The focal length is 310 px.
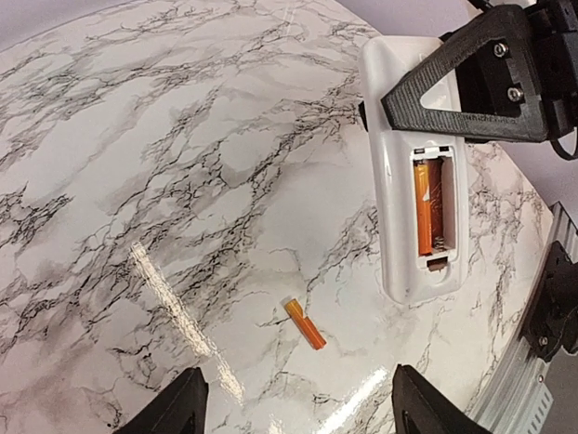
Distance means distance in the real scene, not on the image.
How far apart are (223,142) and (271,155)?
4.9 cm

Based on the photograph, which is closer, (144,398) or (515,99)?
(515,99)

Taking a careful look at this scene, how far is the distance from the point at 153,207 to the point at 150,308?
84 mm

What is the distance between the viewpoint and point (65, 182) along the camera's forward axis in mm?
233

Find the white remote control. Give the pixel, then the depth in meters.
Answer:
(401, 178), 0.127 meters

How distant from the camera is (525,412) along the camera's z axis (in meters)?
0.23

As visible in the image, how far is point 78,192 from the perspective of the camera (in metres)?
0.23

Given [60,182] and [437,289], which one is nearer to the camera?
[437,289]

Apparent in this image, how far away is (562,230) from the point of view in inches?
15.71

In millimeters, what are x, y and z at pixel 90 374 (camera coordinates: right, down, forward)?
(-143, 112, 175)

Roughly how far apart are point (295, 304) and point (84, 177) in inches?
8.46

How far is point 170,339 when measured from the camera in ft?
0.67

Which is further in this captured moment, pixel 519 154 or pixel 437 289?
pixel 519 154

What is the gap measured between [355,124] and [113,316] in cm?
31.6

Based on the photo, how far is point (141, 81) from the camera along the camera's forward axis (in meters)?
0.31

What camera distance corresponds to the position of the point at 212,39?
369mm

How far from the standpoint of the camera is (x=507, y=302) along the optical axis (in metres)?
0.30

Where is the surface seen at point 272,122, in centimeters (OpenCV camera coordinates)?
(-1.7, -10.0, 32.2)
